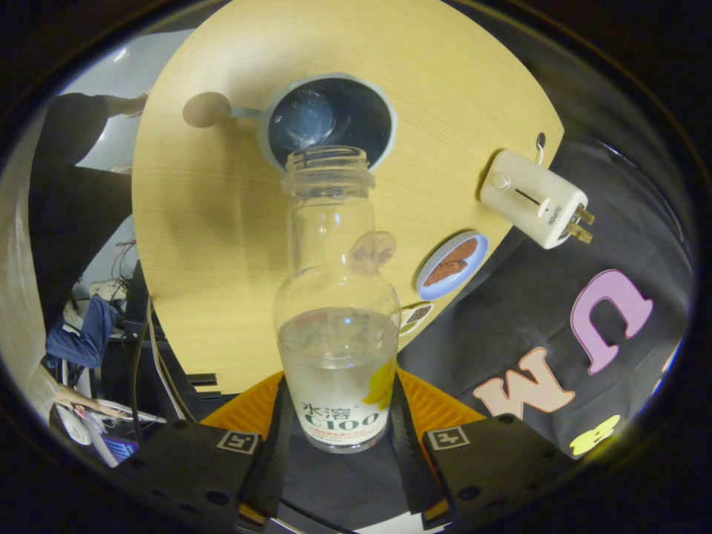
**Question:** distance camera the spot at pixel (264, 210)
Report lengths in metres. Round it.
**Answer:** 0.27 m

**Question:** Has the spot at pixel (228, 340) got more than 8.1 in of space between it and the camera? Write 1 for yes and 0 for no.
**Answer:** 1

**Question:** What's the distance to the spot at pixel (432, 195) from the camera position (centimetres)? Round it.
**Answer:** 37 cm

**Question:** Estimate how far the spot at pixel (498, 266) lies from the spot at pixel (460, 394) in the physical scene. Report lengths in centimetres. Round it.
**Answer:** 59 cm

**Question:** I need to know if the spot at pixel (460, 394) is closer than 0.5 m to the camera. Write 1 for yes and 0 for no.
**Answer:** 0

